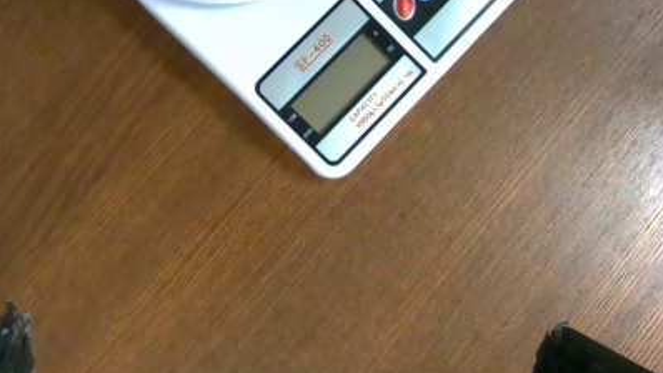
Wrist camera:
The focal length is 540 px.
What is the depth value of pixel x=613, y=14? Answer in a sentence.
In this image, the depth of pixel x=613, y=14 is roughly 29.8cm.
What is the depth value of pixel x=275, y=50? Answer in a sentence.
In this image, the depth of pixel x=275, y=50 is roughly 25.7cm.
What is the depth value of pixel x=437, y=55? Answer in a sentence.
In this image, the depth of pixel x=437, y=55 is roughly 27.1cm.
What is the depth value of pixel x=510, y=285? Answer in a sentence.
In this image, the depth of pixel x=510, y=285 is roughly 28.3cm.
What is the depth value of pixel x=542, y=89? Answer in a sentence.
In this image, the depth of pixel x=542, y=89 is roughly 29.1cm.
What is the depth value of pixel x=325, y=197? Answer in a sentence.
In this image, the depth of pixel x=325, y=197 is roughly 27.7cm.
